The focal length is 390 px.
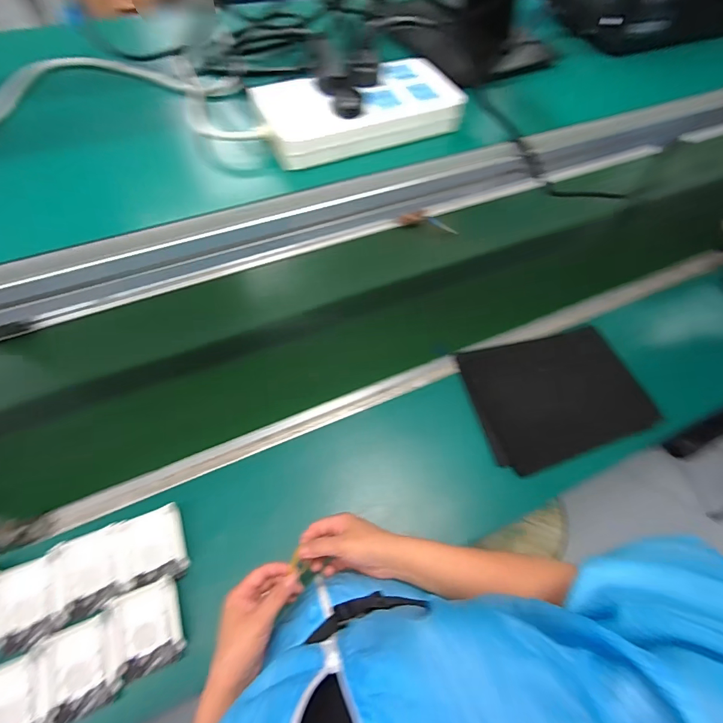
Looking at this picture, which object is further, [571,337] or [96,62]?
[571,337]

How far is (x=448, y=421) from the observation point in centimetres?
80.7

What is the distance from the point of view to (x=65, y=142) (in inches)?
22.38

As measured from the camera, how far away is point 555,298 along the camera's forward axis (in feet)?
3.85

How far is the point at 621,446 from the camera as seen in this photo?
0.79 m

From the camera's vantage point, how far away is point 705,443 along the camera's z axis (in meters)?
1.57

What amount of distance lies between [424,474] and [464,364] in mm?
261

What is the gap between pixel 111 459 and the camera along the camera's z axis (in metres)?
0.94

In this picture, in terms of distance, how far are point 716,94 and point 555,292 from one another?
0.59m

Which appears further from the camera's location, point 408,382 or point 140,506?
point 408,382

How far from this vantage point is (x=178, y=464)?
2.448 feet

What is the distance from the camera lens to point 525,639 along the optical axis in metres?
0.24

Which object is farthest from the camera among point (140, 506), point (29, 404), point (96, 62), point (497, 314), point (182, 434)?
point (497, 314)

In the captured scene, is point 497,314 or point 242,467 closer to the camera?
point 242,467

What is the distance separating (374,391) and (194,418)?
53.6 centimetres

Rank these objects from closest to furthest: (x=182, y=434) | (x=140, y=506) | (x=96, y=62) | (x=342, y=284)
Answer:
(x=96, y=62), (x=140, y=506), (x=182, y=434), (x=342, y=284)

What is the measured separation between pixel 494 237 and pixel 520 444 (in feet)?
2.39

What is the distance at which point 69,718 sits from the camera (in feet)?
1.78

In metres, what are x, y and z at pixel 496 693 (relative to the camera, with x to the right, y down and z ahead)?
(0.074, 0.181, 0.213)

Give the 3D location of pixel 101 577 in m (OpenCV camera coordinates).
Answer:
(-0.410, 0.341, 0.616)

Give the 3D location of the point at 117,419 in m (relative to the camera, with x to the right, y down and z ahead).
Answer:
(-0.586, 0.140, 0.937)

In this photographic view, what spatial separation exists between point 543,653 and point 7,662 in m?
0.74

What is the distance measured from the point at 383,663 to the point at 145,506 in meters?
0.55
